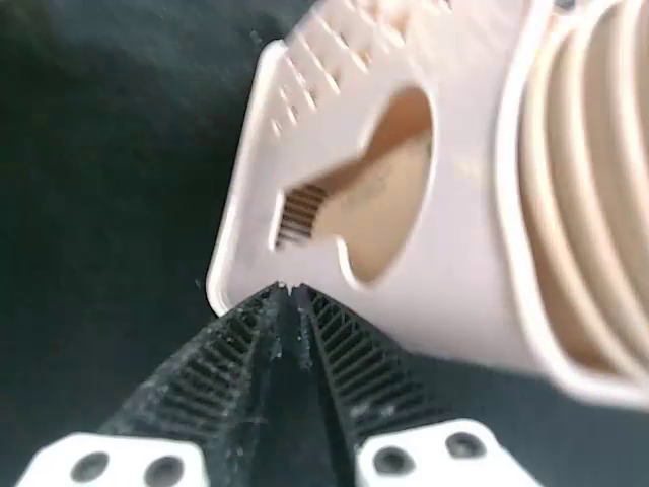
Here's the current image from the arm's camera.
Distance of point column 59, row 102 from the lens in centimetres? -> Point column 59, row 102 sits about 18.6 cm away.
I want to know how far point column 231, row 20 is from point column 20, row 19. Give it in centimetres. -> Roughly 9.1 cm in a straight line.
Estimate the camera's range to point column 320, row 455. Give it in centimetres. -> Close to 22.7 cm.
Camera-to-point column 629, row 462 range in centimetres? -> 36.1 cm from the camera.
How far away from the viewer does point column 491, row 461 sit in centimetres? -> 7.7 cm or so.
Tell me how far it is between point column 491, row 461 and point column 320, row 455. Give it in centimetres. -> That's roughly 16.8 cm.
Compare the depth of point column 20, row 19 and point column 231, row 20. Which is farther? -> Point column 231, row 20 is further.
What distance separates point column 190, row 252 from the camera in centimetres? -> Roughly 20.5 cm from the viewpoint.
